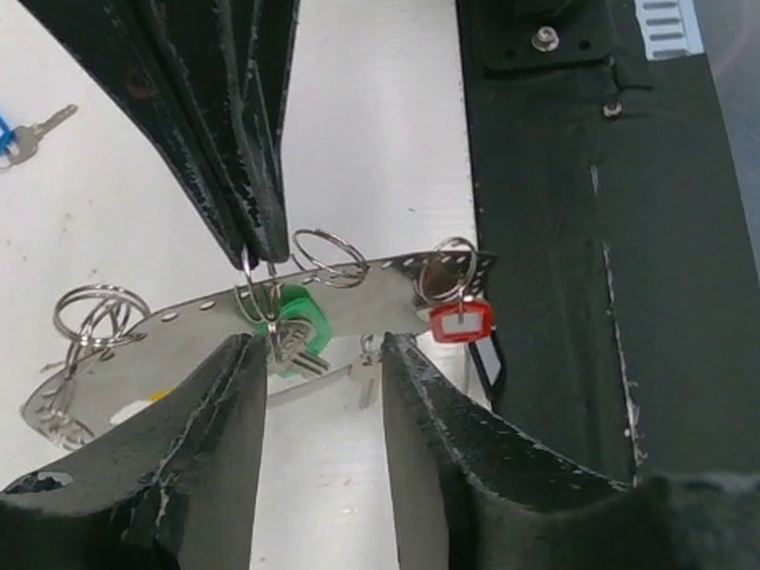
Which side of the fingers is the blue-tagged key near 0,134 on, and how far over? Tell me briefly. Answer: Probably 20.8 cm left.
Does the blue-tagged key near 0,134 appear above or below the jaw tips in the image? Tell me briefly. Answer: In the image, the blue-tagged key near 0,134 is above the jaw tips.
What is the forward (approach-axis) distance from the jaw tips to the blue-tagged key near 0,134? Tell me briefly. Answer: 26.1 cm or so.
